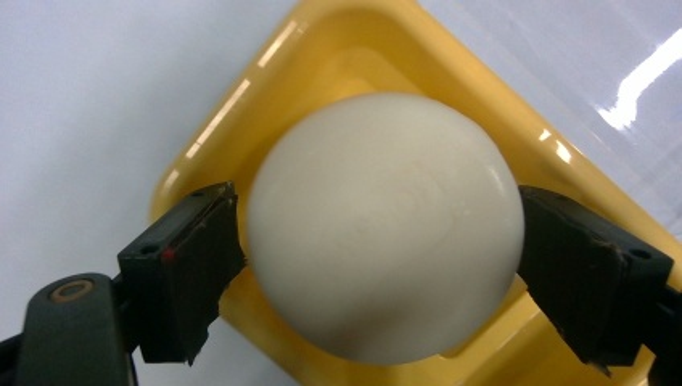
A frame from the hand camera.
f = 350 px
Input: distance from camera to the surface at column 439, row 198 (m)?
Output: Somewhere near 0.070 metres.
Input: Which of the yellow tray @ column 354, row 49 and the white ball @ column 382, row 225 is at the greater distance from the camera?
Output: The yellow tray, I'd say.
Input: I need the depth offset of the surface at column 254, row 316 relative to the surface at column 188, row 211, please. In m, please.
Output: Roughly 0.021 metres farther from the camera.
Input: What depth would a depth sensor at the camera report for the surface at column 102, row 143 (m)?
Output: Looks like 0.130 metres.
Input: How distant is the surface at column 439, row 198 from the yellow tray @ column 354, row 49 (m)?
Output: It's about 0.052 metres.
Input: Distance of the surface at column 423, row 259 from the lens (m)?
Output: It's about 0.070 metres away.
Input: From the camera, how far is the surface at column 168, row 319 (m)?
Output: 0.062 metres, roughly.
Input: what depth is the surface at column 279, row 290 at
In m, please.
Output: It's 0.076 metres away.
